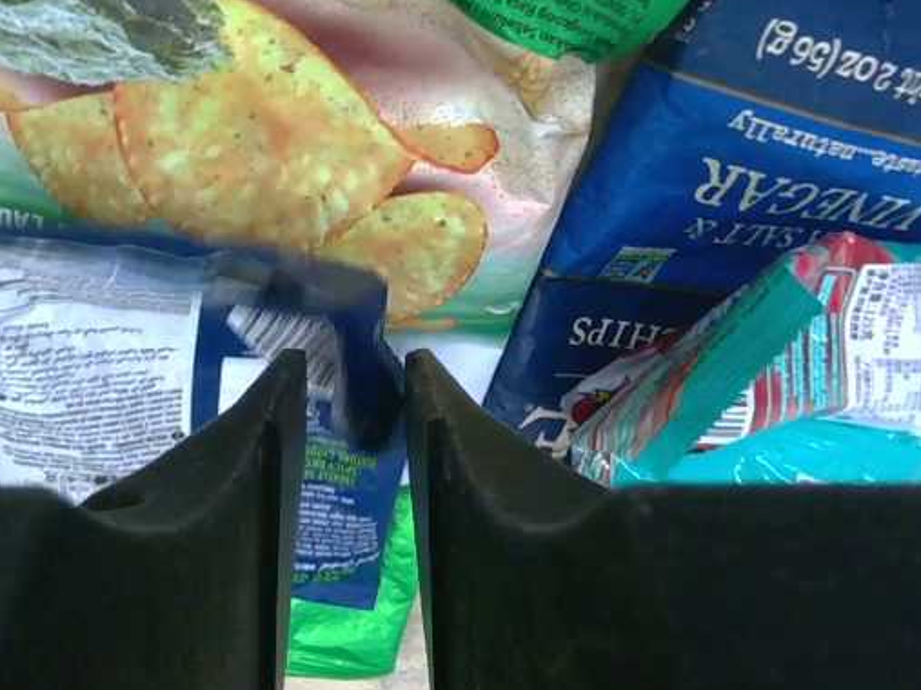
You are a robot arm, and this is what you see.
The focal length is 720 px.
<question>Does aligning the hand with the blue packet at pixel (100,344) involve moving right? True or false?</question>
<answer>False</answer>
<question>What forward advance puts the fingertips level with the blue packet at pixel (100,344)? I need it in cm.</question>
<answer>For the fingertips to be even with the blue packet at pixel (100,344), the arm must advance 2.2 cm.</answer>
